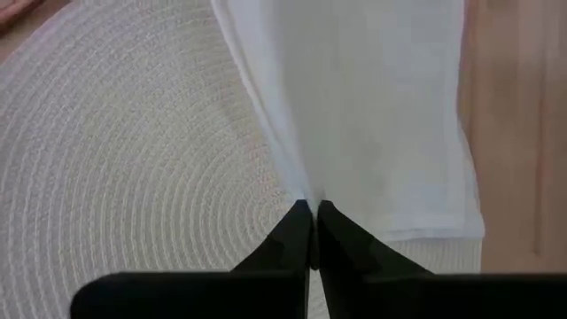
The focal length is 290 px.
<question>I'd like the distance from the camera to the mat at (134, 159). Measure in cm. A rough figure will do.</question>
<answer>Roughly 18 centimetres.</answer>
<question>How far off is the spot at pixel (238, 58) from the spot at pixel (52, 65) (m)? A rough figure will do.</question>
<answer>Roughly 0.11 metres in a straight line.</answer>
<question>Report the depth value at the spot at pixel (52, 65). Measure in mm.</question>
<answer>166 millimetres.</answer>
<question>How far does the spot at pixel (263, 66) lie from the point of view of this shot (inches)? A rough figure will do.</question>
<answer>8 inches from the camera.</answer>
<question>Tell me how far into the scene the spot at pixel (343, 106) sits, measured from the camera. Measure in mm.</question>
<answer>225 millimetres, roughly.</answer>
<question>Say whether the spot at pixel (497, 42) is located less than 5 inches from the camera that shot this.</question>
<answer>No</answer>
